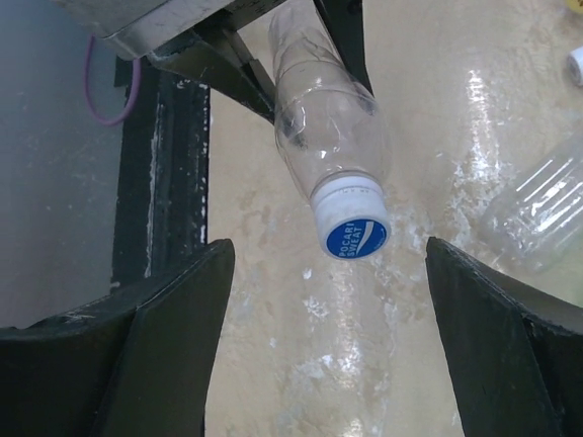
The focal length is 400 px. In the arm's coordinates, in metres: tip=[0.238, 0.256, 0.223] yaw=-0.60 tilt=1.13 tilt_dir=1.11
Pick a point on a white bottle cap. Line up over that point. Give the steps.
White bottle cap: pixel (351, 219)
Where the gripper would land: (335, 251)
Gap right in the image ≈ 0.008 m
Gap up in the image ≈ 0.011 m
Image right, in the arm's axes = (cos(yaw), sin(yaw)) = (cos(-0.60), sin(-0.60)) = (0.825, -0.565)
Image up, in the arm's axes = (-sin(yaw), cos(yaw)) = (0.565, 0.825)
Move = gap right × image right + gap up × image up = 0.008 × (0.825, -0.565) + 0.011 × (0.565, 0.825) = (0.013, 0.005) m
Target = tip + move = (0.238, 0.256) + (0.013, 0.005) = (0.251, 0.261) m
Length of the move = √(0.013² + 0.005²) = 0.014 m
Lined up before moving (within 0.02 m)? 0.014 < 0.02, so yes
